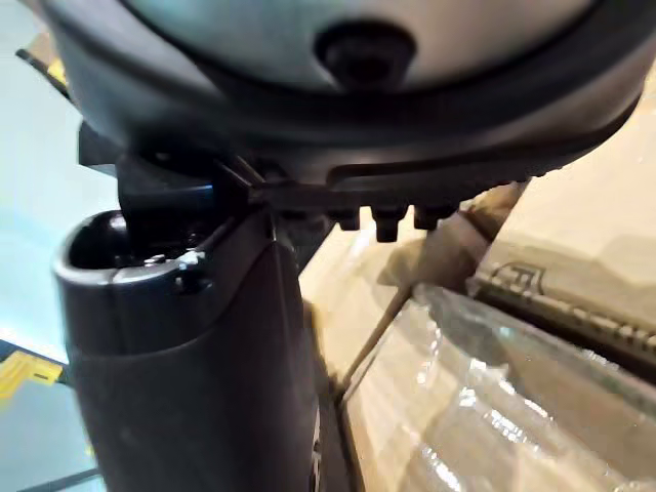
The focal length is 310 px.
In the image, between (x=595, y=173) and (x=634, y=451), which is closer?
(x=634, y=451)

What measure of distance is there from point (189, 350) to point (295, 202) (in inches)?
1.40

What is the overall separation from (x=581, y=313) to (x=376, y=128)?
0.095 metres

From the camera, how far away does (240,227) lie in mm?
52

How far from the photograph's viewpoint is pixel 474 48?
0.147 feet

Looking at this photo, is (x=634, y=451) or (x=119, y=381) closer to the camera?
(x=119, y=381)

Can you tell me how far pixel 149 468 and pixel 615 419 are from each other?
4.19 inches

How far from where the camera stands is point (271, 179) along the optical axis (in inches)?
2.49

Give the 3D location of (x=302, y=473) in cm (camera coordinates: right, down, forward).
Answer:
(-0.7, 5.2, 7.3)

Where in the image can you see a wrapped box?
(511, 411)

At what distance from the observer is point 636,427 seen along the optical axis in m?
0.074

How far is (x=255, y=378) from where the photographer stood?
56 millimetres

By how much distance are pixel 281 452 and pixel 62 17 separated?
8.3 cm

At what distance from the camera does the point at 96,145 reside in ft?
0.209

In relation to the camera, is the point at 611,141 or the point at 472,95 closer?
the point at 472,95

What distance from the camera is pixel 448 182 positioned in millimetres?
65

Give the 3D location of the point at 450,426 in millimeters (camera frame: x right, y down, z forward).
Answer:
(39, 59, 104)

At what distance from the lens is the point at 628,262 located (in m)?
0.096
